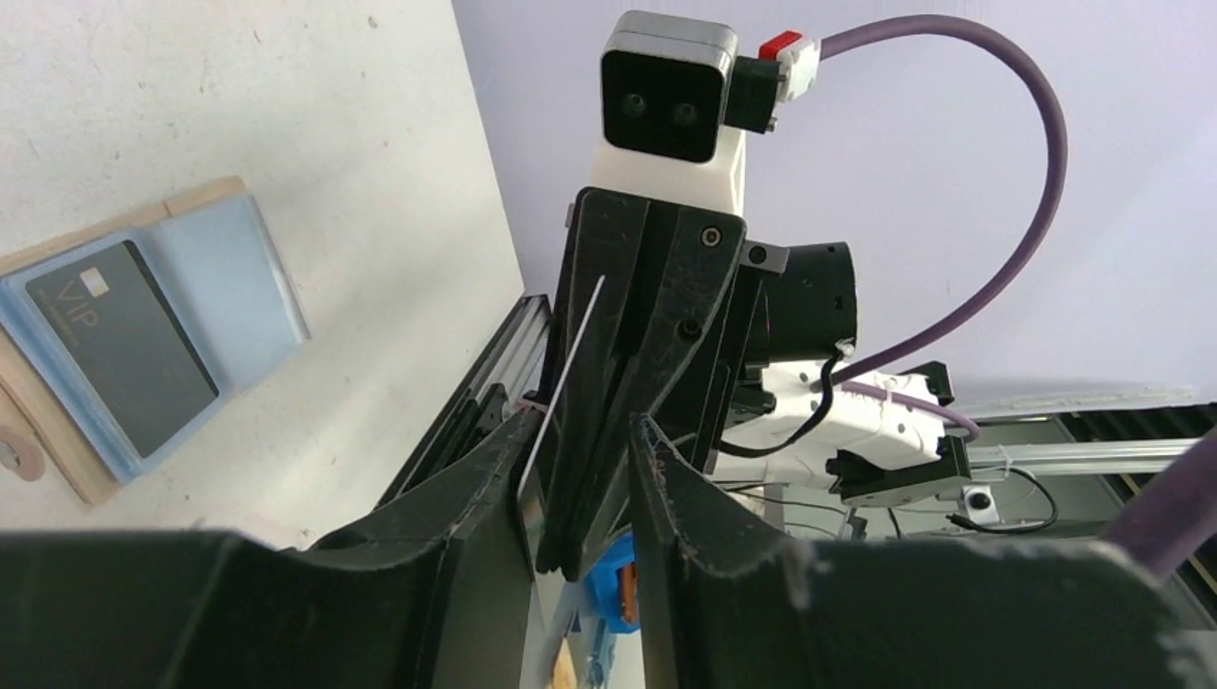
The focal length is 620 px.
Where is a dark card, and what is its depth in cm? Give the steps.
Position in the image: (99, 297)
Endpoints: (76, 261), (186, 422)
Apparent size = √((186 - 76)² + (422 - 261)²) = 195 px
Actual size ≈ 8.5 cm
Depth = focal length · actual size / apparent size = 620 · 8.5 / 195 = 27.0 cm
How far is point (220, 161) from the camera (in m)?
0.344
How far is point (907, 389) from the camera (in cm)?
45.6
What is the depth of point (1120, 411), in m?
0.859
